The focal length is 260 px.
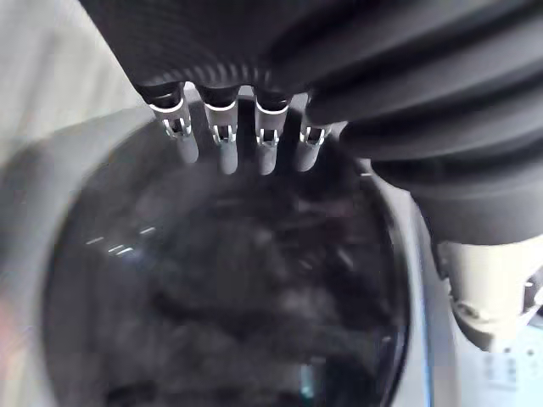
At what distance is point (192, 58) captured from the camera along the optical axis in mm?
67

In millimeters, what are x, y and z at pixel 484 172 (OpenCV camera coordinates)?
(60, -11, 74)

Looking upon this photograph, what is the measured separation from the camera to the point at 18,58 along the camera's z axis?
1.536 ft

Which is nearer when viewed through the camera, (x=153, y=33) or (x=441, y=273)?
(x=153, y=33)

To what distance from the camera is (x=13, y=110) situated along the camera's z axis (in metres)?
0.46

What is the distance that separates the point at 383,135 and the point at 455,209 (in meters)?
0.05

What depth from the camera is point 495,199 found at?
86mm

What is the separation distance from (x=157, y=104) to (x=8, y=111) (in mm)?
565

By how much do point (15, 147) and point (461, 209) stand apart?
663 millimetres

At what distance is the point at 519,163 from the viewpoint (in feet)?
0.22

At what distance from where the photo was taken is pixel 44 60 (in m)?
0.51

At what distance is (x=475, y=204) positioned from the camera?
0.09m

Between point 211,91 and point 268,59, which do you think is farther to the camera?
point 211,91

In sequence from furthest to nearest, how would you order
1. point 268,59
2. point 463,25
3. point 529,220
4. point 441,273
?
point 441,273 → point 529,220 → point 268,59 → point 463,25

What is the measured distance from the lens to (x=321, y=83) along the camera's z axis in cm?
6.2

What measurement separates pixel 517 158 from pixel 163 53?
98 mm

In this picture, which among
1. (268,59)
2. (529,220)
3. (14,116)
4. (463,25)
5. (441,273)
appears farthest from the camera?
(14,116)

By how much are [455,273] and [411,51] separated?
0.461 feet

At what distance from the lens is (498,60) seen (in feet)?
0.14

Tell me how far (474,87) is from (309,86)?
35 mm

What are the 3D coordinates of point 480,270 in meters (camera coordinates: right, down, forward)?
(0.105, 0.030, 0.132)

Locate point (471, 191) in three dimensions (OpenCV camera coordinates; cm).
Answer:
(5.9, -0.6, 7.8)

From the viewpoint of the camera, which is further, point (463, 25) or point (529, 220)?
point (529, 220)
